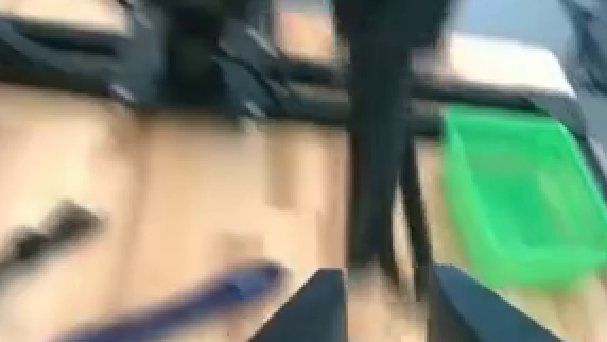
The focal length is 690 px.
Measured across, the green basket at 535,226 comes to 12.0 centimetres.
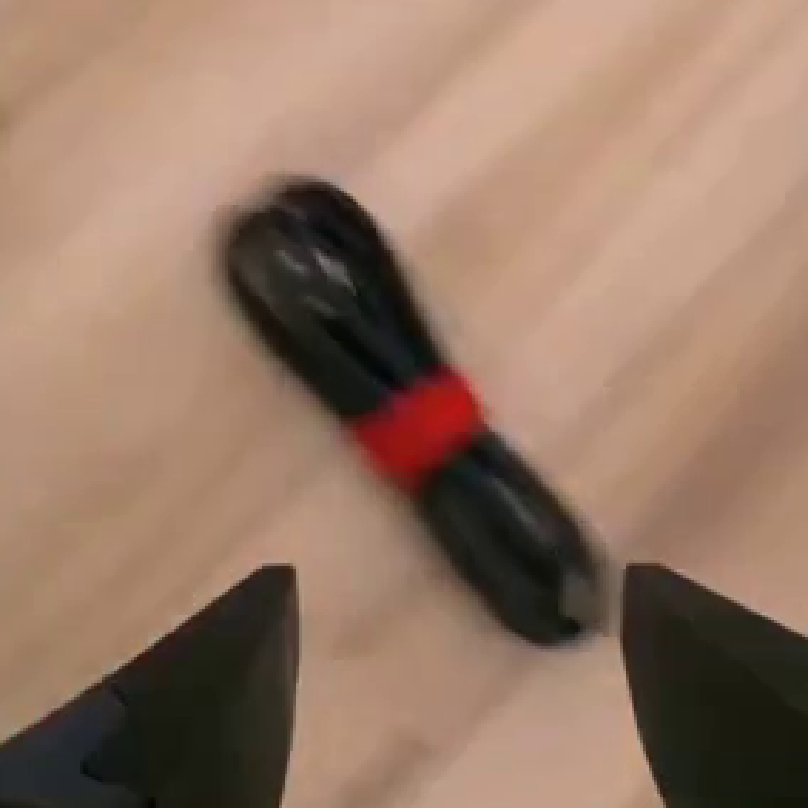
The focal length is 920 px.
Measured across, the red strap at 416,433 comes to 1.8 centimetres.
